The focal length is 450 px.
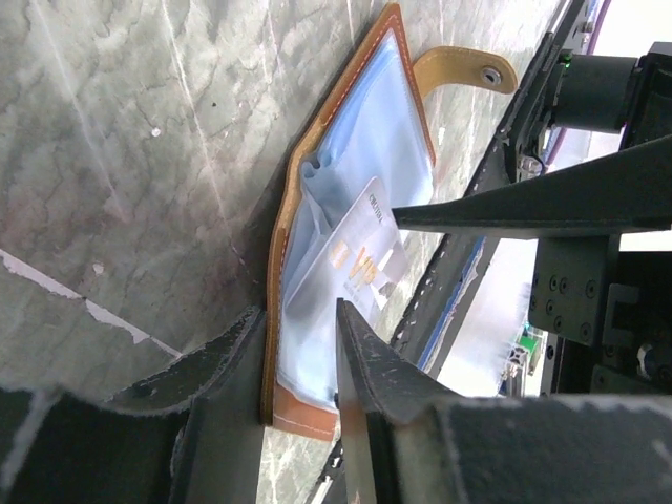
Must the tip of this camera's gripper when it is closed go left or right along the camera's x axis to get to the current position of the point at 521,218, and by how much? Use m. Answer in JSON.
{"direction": "right", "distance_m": 0.070}

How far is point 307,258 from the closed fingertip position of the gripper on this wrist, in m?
0.016

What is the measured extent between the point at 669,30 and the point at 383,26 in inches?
24.86

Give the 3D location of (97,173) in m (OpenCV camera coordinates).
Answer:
(-0.055, -0.018, 0.102)

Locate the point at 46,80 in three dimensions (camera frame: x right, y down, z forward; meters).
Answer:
(-0.058, -0.034, 0.088)

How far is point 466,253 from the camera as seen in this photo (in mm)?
365

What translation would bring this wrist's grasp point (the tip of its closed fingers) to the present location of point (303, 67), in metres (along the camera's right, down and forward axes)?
(0.000, -0.079, 0.001)

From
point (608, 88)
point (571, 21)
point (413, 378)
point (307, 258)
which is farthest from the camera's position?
point (571, 21)

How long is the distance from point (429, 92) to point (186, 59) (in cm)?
15.1

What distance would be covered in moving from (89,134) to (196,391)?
0.207 feet

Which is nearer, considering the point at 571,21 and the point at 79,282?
the point at 79,282

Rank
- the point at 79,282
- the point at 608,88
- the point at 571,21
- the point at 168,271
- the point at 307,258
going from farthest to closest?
the point at 571,21 → the point at 608,88 → the point at 307,258 → the point at 168,271 → the point at 79,282

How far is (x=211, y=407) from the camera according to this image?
67 mm

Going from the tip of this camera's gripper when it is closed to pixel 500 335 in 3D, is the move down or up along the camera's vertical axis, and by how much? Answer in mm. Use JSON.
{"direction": "down", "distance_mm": 95}

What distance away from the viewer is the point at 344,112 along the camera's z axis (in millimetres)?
161

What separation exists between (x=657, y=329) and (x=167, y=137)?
16.0 centimetres

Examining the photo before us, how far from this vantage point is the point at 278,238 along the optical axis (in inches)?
5.65

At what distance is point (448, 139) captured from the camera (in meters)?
0.272

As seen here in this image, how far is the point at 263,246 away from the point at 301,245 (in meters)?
0.016

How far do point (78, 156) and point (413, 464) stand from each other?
94 millimetres

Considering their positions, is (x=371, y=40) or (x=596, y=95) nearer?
(x=371, y=40)

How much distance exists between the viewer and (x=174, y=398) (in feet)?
0.226

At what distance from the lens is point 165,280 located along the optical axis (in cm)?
12.7

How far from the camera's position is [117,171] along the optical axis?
106 millimetres

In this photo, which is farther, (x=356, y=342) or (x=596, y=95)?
(x=596, y=95)

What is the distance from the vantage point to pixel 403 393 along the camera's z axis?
0.243 ft

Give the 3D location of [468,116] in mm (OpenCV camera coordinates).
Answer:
(83, -85, 287)
